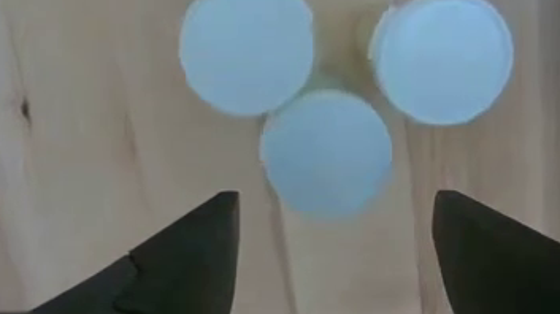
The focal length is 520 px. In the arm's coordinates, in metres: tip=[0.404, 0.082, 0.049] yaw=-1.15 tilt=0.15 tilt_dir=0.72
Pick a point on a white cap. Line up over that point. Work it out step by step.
White cap: at (246, 53)
Where the gripper would land: (341, 209)
Gap right in the picture ≈ -0.019 m
Gap up in the picture ≈ 0.033 m
Picture right, in the arm's axes = (cos(yaw), sin(yaw)) = (cos(-1.15), sin(-1.15)) = (0.408, -0.913)
Picture up, in the arm's axes = (-sin(yaw), cos(yaw)) = (0.913, 0.408)
Move = gap right × picture right + gap up × picture up = -0.019 × (0.408, -0.913) + 0.033 × (0.913, 0.408) = (0.022, 0.031) m
Target = tip + move = (0.404, 0.082) + (0.022, 0.031) = (0.426, 0.113) m
Distance to move = √(0.022² + 0.031²) = 0.038 m
Lined up to begin with (within 0.02 m)? 0.038 ≥ 0.02, so no
